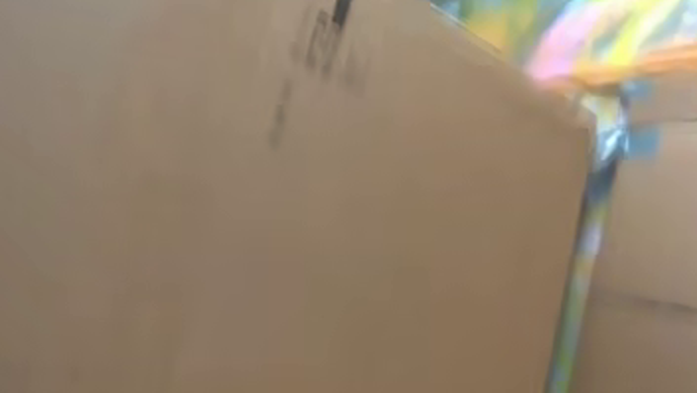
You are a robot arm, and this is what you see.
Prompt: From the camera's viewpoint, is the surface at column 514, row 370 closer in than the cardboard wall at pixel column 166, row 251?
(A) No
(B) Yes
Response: A

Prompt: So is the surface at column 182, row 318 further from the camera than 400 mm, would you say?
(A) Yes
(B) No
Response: A

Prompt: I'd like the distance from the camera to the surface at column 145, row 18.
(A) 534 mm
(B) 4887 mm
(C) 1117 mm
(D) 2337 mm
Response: A

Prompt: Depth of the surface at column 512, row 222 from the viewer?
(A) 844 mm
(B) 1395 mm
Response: A

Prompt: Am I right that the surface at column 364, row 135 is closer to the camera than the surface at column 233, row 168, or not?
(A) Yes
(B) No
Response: B

